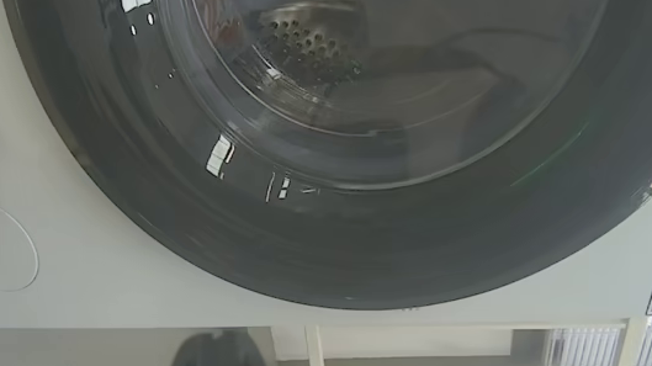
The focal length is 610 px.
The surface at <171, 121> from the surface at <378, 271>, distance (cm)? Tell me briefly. I'd say 18.7 cm.
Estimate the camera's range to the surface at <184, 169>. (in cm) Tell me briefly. It's about 43.1 cm away.
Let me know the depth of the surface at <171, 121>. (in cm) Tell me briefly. I'd estimate 42.8 cm.
